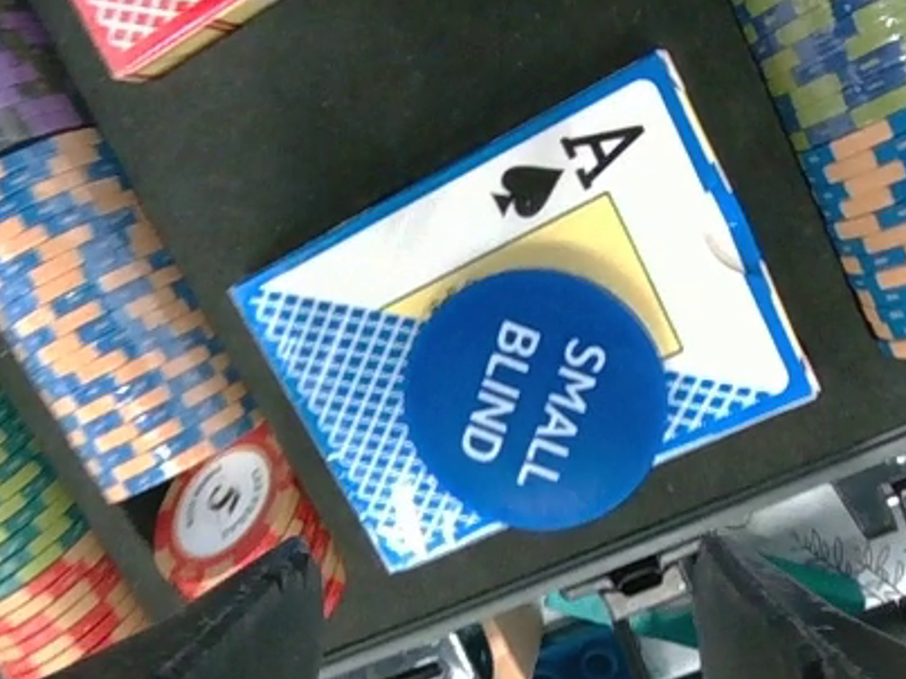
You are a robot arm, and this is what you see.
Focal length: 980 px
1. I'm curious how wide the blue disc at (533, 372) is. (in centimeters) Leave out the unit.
4.9
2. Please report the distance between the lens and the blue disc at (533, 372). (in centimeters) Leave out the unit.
17.5
